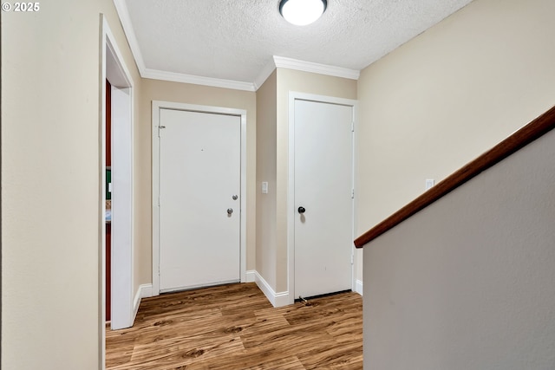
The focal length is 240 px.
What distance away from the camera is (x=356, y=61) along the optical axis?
236cm

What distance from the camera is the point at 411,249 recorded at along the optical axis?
0.78 meters

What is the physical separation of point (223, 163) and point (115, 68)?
1359mm

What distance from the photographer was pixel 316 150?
2457 millimetres

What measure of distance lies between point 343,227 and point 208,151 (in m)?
1.75

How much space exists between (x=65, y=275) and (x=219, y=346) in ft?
4.22

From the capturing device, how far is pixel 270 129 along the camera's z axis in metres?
2.47

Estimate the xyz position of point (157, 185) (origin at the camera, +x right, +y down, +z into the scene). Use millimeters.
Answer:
(-1301, 9, 2568)

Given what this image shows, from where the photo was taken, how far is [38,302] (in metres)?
0.71

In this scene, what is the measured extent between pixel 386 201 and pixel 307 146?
0.94m

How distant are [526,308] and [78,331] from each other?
1479 millimetres

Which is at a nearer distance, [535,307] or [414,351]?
[535,307]

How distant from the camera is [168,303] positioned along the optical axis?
7.87ft

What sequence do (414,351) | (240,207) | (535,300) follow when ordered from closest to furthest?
1. (535,300)
2. (414,351)
3. (240,207)

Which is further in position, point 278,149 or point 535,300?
point 278,149

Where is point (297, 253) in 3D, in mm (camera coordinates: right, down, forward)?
(199, 699, 2420)

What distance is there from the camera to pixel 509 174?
536 millimetres

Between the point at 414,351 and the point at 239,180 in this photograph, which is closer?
the point at 414,351

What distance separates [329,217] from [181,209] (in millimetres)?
1632

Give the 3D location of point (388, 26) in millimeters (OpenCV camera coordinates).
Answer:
(855, -1227, 1834)

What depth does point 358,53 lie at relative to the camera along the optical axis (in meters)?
2.21

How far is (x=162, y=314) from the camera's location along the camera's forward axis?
7.19ft

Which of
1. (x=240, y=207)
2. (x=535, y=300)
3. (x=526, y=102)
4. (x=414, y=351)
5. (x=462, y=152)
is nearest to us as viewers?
(x=535, y=300)
